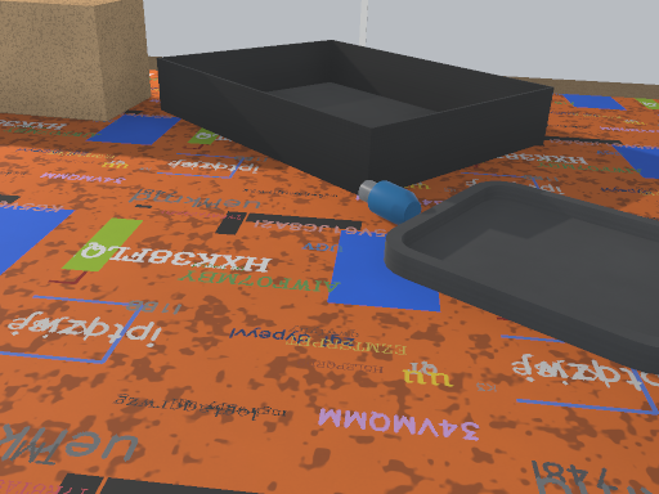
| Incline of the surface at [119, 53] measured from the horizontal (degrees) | 90 degrees |
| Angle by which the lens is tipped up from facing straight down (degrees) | 64 degrees |
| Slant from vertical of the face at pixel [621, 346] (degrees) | 0 degrees |
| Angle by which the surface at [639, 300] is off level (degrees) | 0 degrees |
